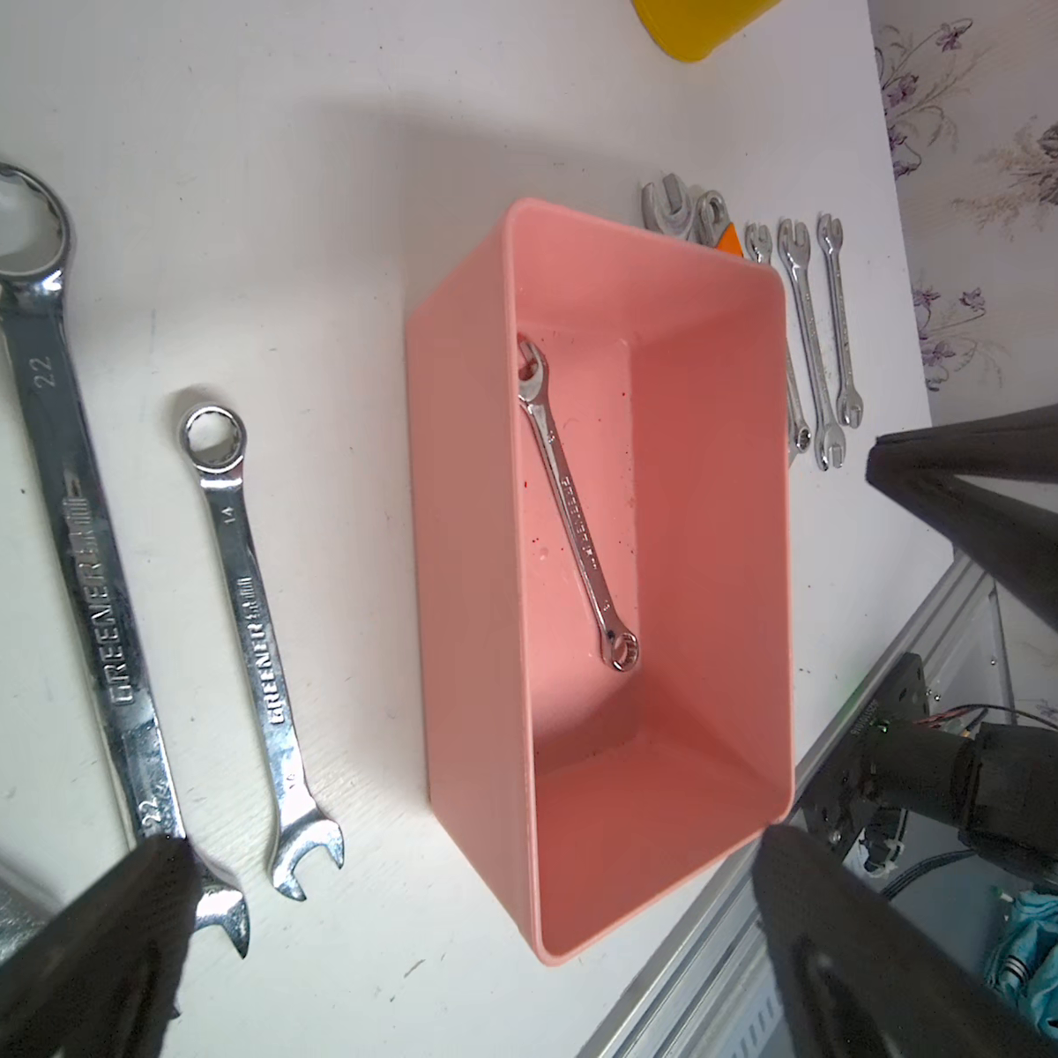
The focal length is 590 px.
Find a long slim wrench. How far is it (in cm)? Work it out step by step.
Pixel: (305, 831)
Edge pixels: (213, 405), (306, 853)
Span in the image = √((306 − 213)² + (853 − 405)²) = 458 px
Actual span ≈ 16.0 cm
Distance from the camera = focal length × actual span / span in the image = 590 × 16.0 / 458 = 20.6 cm
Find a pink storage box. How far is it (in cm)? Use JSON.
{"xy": [605, 777], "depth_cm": 29.9}
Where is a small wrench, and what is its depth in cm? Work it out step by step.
Pixel: (616, 641)
Edge pixels: (523, 359), (627, 670)
Span in the image = √((627 − 523)² + (670 − 359)²) = 328 px
Actual span ≈ 16.4 cm
Distance from the camera = focal length × actual span / span in the image = 590 × 16.4 / 328 = 29.5 cm
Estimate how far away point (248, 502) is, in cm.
21.6
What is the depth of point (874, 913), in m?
0.072
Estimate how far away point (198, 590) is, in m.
0.208
